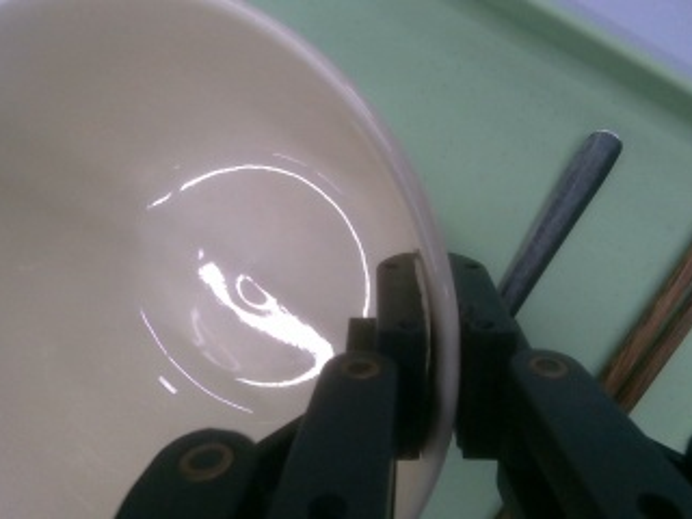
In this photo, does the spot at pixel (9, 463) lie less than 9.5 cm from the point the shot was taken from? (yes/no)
no
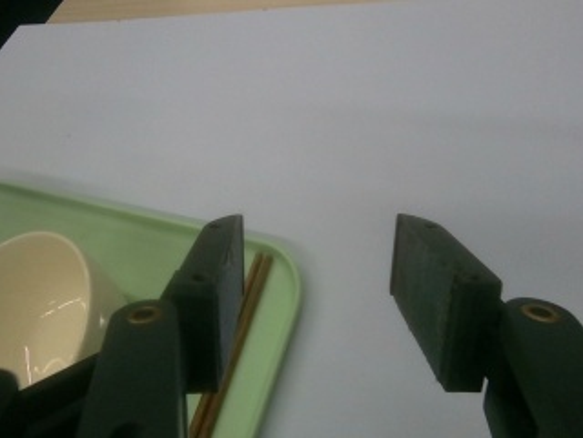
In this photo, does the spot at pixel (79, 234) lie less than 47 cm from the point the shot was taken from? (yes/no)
yes
